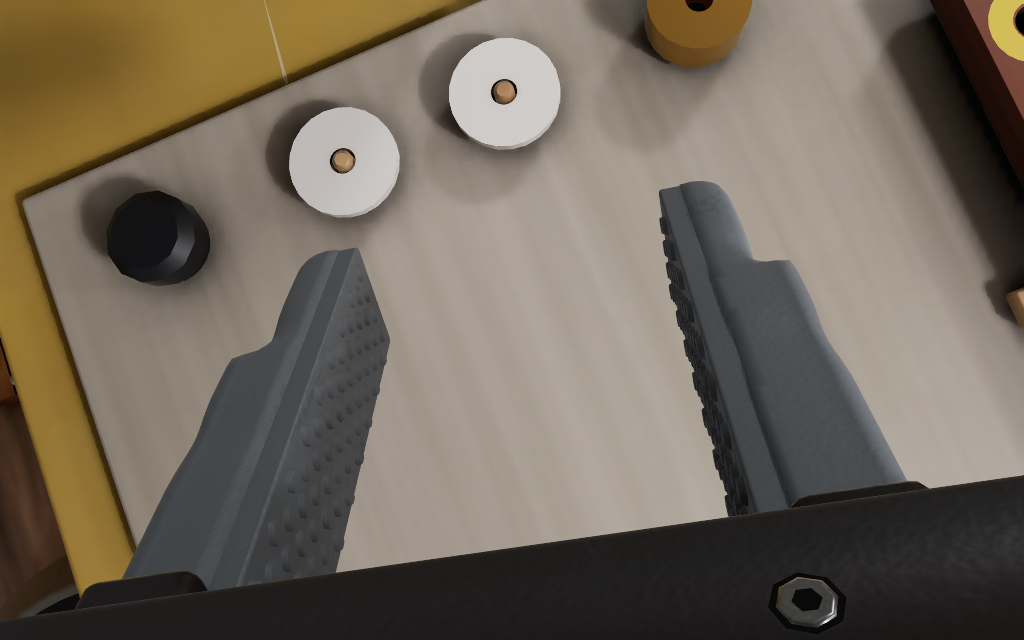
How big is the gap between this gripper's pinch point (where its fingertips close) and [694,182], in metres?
0.033

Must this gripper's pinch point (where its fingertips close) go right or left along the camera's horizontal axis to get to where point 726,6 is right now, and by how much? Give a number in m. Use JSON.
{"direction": "right", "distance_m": 0.069}

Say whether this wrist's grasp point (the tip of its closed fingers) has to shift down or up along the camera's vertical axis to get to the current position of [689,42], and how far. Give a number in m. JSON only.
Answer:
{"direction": "up", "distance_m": 0.081}

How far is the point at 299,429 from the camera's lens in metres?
0.111

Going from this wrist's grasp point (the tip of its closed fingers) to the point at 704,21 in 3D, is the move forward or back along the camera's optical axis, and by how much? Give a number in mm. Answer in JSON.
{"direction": "forward", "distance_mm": 135}

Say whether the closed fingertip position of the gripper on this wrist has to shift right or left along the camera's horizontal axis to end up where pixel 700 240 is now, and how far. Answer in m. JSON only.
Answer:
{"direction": "right", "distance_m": 0.026}

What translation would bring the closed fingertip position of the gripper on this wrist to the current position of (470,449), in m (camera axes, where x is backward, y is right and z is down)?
(-0.149, -0.015, 0.053)

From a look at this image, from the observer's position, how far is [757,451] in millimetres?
89

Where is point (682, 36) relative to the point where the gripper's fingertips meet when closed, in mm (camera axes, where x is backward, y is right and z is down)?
(-136, 55, -83)

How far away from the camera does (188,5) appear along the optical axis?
33.8 cm

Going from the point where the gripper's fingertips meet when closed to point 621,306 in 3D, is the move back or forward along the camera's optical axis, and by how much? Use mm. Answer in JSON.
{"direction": "forward", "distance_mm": 149}

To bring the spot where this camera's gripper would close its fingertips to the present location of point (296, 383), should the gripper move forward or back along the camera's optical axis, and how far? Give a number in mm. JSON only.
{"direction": "back", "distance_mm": 35}

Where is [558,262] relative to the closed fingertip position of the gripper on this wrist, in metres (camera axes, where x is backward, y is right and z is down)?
(-0.153, 0.015, -0.011)

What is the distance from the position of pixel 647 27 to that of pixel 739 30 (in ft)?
0.103

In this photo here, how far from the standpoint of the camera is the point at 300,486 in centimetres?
10.8

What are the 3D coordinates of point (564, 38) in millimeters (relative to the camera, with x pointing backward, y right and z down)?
(-313, 19, -99)

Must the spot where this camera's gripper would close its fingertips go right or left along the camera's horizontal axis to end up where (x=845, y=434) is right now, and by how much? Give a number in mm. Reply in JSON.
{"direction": "right", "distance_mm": 32}

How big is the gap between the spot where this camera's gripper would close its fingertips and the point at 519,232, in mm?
156

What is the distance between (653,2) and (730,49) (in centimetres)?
3.2

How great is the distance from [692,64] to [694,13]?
0.018 m
